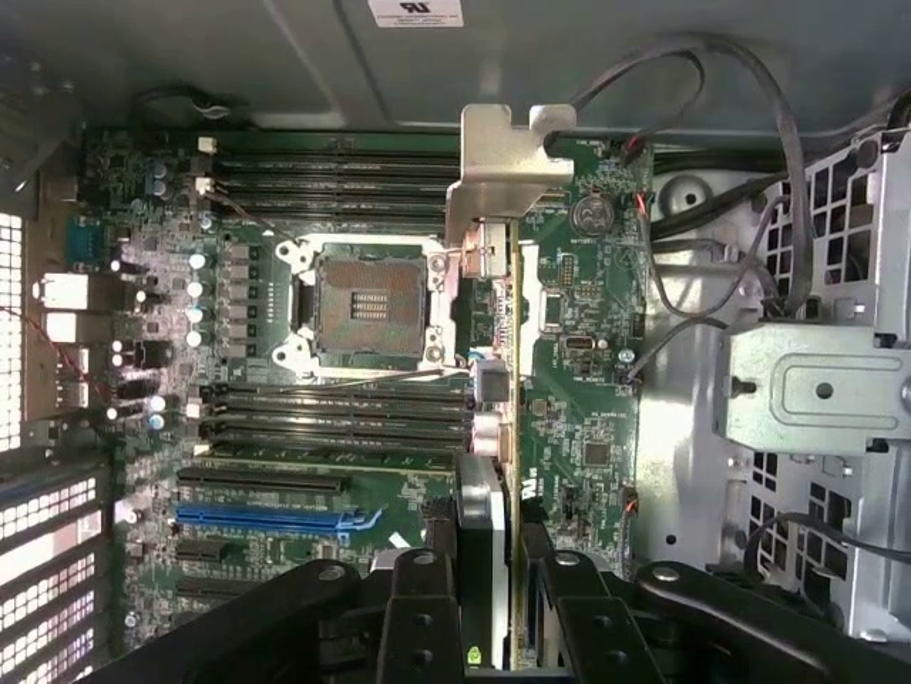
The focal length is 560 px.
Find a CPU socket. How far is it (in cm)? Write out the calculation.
Location: (366, 304)
Edges: (293, 303), (450, 309)
Size in the image = sqrt((450 - 293)**2 + (309 - 303)**2) = 157 px
True size ~ 8.5 cm
Depth = focal length * true size / size in the image = 560 * 8.5 / 157 = 30.3 cm
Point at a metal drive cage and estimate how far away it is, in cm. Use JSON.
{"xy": [810, 384], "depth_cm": 20.8}
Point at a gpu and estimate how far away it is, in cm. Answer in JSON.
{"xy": [486, 442], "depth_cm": 15.5}
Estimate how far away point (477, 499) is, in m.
0.137
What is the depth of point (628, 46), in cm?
19.4
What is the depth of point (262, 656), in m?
0.083
